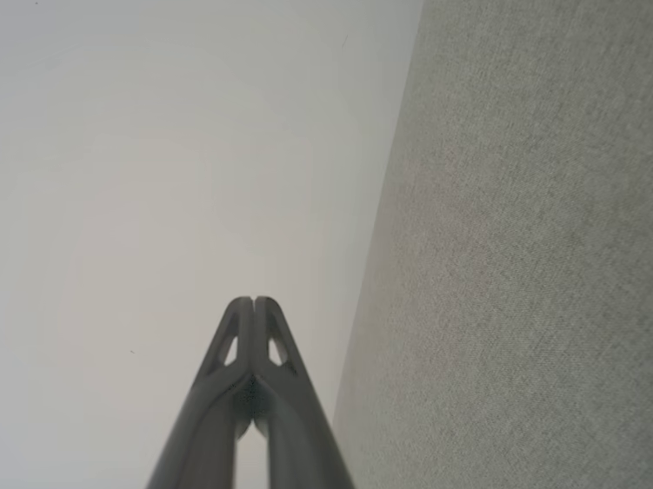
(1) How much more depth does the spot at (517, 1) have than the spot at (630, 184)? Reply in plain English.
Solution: Approximately 5.4 centimeters.
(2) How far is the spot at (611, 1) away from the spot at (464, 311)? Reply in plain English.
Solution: Best guess: 15.3 centimeters.
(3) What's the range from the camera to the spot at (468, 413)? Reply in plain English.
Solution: About 24.7 centimeters.
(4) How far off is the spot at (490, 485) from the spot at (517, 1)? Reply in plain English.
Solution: That's roughly 23.2 centimeters.
